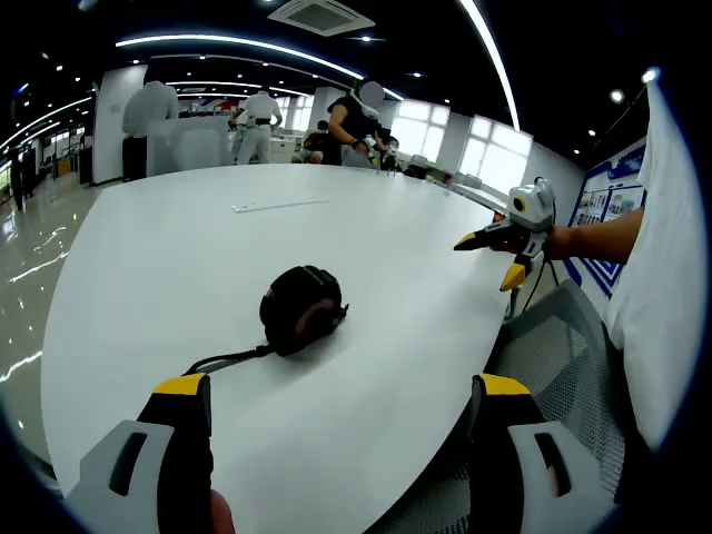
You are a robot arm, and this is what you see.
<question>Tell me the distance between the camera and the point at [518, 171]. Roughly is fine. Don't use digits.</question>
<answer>thirteen feet</answer>
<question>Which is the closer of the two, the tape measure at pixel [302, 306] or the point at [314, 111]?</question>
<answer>the tape measure at pixel [302, 306]</answer>
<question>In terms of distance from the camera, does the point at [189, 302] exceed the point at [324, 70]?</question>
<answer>no</answer>
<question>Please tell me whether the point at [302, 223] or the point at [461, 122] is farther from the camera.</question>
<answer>the point at [461, 122]</answer>
